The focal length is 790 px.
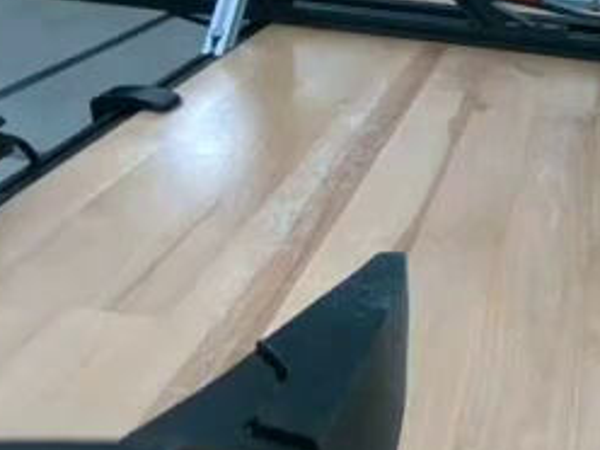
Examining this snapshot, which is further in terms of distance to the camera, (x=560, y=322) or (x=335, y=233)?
(x=335, y=233)

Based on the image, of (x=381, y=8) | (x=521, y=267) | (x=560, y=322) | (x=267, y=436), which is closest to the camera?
(x=267, y=436)

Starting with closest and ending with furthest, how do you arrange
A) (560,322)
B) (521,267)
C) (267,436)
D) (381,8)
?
(267,436) → (560,322) → (521,267) → (381,8)

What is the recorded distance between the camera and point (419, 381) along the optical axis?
328 mm

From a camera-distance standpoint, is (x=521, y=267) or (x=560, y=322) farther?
(x=521, y=267)

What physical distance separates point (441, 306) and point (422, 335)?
0.024 meters

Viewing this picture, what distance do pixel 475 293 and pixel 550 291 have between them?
0.038m

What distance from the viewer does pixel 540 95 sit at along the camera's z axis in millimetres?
609

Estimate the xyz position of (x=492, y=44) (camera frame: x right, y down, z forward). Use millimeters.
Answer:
(182, -170, 709)

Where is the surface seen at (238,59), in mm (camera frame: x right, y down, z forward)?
(-51, -144, 684)

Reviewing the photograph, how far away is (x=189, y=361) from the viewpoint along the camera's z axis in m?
0.345

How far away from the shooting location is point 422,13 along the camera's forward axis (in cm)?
75.3

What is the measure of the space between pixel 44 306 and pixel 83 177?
12.7 cm

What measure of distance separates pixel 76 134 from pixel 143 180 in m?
0.092

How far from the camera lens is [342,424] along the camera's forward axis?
6.7cm

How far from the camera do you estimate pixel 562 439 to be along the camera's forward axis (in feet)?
0.970

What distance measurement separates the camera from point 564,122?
0.560 m

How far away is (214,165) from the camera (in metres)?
0.506

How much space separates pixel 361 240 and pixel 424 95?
0.741 ft

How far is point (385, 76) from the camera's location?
0.649 meters

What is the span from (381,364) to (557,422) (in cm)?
24.8

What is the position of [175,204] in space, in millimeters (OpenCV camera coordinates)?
(-68, -13, 463)
